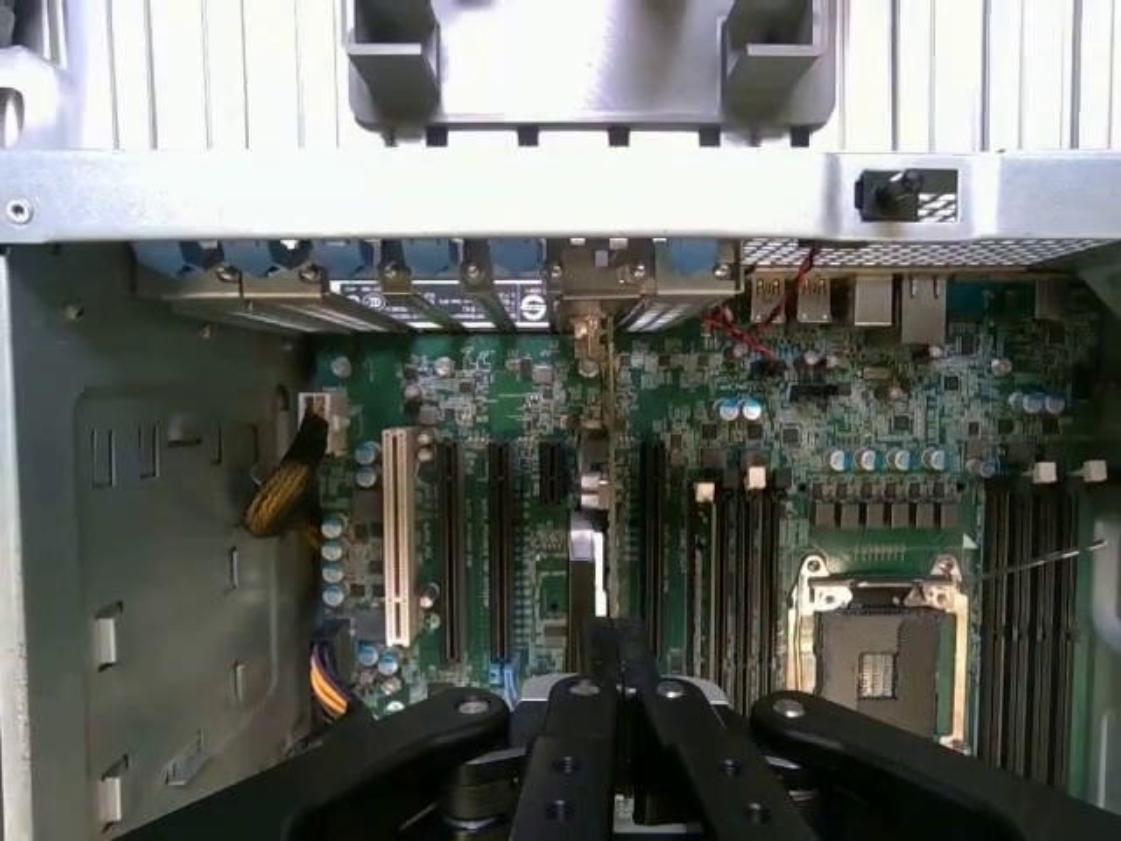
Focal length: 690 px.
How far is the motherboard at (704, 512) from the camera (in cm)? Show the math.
Real size ≈ 31.8 cm
Opposite edges: (319, 490), (1083, 535)
Apparent size = sqrt((1083 - 319)^2 + (535 - 490)^2) = 765 px
Depth = focal length * real size / apparent size = 690 * 31.8 / 765 = 28.7 cm
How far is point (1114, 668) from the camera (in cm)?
27.7
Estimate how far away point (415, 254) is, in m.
0.16
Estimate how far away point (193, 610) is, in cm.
20.1
